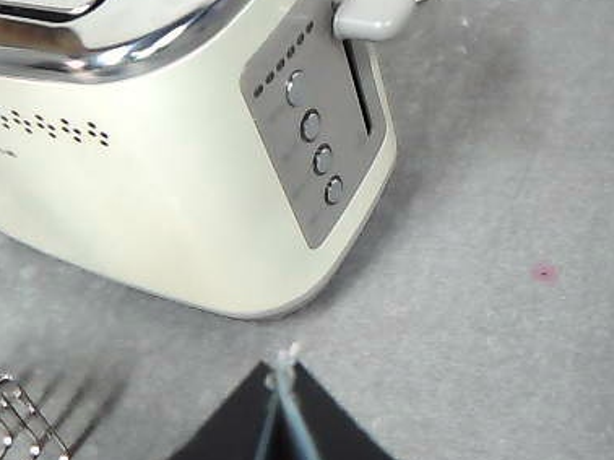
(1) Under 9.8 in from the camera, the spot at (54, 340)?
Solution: No.
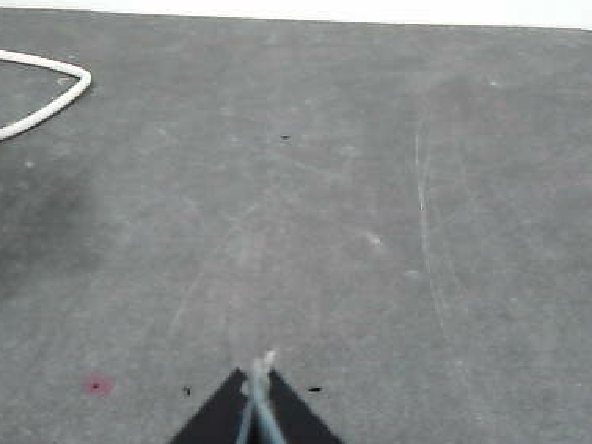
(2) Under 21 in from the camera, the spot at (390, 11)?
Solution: No.
